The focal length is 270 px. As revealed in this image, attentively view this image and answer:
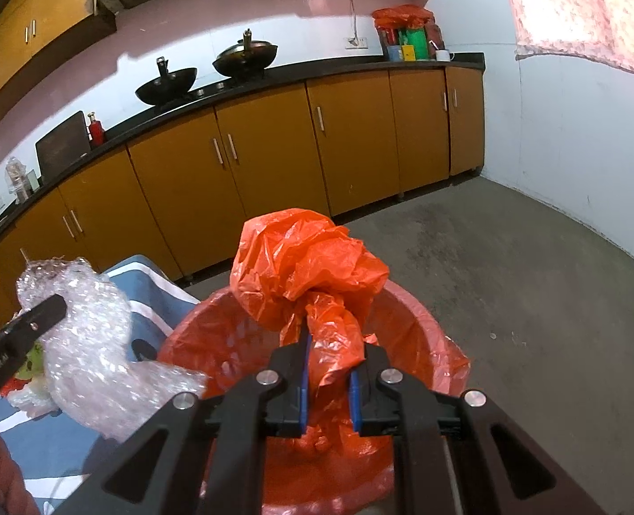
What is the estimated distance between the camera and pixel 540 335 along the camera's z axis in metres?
0.594

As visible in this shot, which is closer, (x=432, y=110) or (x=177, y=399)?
(x=177, y=399)

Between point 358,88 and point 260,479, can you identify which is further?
point 358,88

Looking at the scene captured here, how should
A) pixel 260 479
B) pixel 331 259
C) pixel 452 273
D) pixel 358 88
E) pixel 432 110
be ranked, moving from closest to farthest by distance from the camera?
pixel 260 479
pixel 331 259
pixel 452 273
pixel 358 88
pixel 432 110

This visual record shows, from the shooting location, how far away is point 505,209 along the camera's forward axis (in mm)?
1161

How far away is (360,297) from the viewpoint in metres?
0.114

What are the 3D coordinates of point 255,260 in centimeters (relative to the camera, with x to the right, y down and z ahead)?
(-2.6, 0.1, 11.3)

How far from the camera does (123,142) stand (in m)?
0.766

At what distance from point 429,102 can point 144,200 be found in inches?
54.22

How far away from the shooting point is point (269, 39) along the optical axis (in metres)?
1.176

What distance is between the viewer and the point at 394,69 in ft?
3.256

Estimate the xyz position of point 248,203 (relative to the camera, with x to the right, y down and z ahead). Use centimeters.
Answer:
(-28.4, -22.2, 109.2)

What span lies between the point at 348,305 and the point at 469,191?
1593 millimetres

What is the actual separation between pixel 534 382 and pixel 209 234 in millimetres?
1260

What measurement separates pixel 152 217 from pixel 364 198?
962mm

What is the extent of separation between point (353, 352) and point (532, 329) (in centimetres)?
86.1

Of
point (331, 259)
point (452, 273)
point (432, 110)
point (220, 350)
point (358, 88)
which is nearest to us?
point (331, 259)

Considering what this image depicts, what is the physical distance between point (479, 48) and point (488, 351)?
1635mm

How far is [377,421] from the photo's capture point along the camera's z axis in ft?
0.204

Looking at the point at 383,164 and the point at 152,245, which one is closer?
the point at 152,245

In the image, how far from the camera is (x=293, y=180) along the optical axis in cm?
111.6

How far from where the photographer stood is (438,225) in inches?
46.09

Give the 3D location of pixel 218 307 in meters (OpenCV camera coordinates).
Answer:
(-0.115, 0.058, 0.299)
